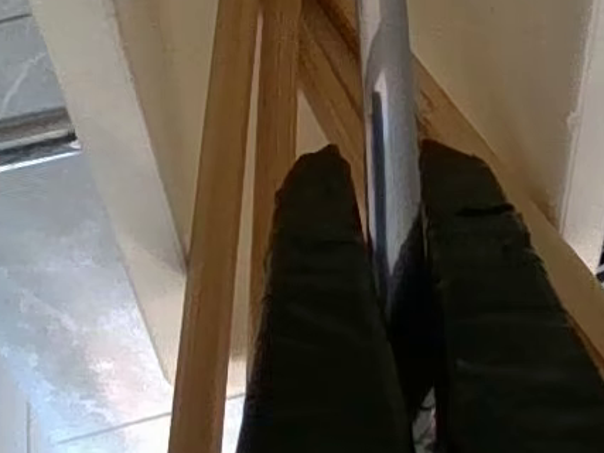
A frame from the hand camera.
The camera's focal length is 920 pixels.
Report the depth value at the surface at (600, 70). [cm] Maybe 13.8cm.
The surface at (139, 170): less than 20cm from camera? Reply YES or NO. YES
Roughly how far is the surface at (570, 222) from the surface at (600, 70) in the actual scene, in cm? Close to 3.1cm.
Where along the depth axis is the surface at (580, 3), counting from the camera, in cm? The camera is 13.4cm from the surface at (580, 3).
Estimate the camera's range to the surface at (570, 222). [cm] Estimated at 15.9cm.
